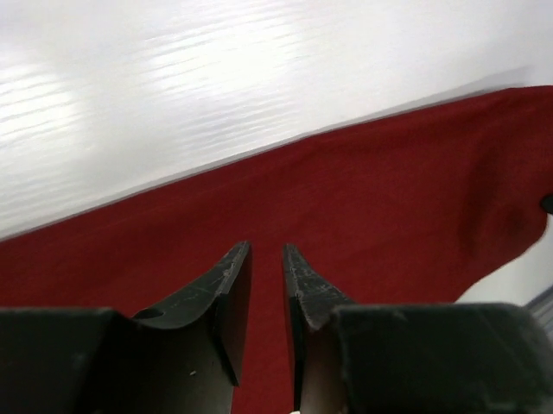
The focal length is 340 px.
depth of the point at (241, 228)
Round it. 24 cm
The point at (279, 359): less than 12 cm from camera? No
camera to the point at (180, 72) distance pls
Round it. 19 cm
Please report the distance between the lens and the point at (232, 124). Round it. 22 cm
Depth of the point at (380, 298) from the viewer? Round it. 33 cm
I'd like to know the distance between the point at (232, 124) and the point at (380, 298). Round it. 22 cm
